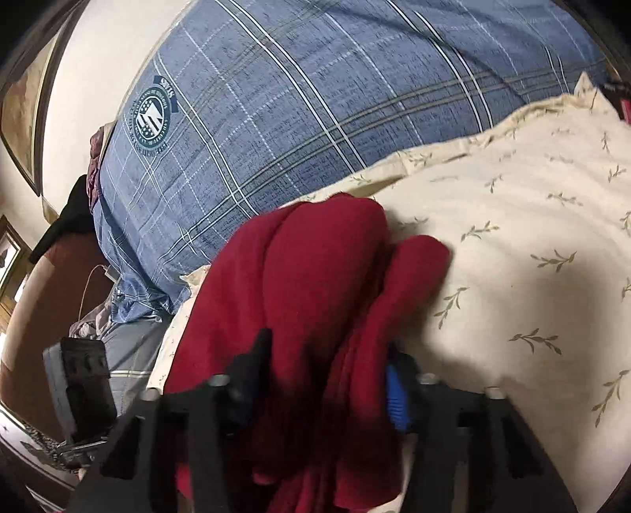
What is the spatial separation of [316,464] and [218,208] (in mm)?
343

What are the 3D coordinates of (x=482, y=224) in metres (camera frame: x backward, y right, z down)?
(-0.126, 0.103, -0.028)

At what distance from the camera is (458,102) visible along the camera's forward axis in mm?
169

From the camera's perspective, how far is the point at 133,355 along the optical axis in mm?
445

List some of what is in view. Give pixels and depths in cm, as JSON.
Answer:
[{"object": "pillow", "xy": [512, 257], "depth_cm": 10.2}, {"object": "red garment", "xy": [316, 276], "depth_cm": 11.4}, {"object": "round badge", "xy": [152, 116], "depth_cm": 28.1}]

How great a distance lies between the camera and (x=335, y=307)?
0.108 meters

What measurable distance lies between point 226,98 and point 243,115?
0.137ft

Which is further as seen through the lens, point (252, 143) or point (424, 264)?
point (252, 143)

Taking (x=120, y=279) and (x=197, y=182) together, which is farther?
(x=120, y=279)

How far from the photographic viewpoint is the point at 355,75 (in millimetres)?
188

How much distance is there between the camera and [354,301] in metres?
0.115

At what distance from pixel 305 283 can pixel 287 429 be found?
0.067 meters

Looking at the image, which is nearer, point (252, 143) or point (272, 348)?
point (272, 348)

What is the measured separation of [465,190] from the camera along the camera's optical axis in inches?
5.96

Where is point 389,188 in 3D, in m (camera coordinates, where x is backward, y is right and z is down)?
(-0.223, 0.070, -0.080)

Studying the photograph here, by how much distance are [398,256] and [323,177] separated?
17.6 centimetres

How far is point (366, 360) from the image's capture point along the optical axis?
98 millimetres

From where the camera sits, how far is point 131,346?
0.456 meters
